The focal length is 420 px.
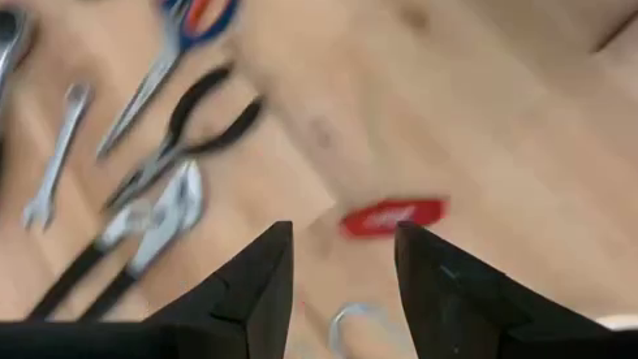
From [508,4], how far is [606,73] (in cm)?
8.9

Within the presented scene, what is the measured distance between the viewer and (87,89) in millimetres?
354

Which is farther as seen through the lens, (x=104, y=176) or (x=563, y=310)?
(x=104, y=176)

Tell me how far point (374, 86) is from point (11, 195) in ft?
1.051

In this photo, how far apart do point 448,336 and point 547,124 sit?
0.290m

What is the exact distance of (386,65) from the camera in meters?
0.333

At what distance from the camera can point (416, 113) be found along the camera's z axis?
326mm

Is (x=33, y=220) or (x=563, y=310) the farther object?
(x=33, y=220)

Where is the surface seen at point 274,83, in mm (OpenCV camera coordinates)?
(-37, -78, 340)

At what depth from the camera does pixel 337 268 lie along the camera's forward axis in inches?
12.49

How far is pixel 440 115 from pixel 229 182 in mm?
173

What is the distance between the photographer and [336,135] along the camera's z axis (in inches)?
12.99

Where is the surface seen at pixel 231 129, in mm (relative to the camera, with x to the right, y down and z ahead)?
(-70, -40, 330)

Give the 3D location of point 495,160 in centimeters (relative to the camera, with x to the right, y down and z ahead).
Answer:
(13.1, -1.4, 31.7)

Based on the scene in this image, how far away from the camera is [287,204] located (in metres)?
0.326

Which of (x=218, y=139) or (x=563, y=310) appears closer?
(x=563, y=310)

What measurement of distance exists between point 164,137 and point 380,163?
6.96 inches

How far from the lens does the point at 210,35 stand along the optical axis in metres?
0.347

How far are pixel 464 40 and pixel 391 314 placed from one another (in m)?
0.217

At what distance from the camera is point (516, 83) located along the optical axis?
0.322 metres

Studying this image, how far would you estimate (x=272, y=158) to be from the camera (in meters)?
0.332
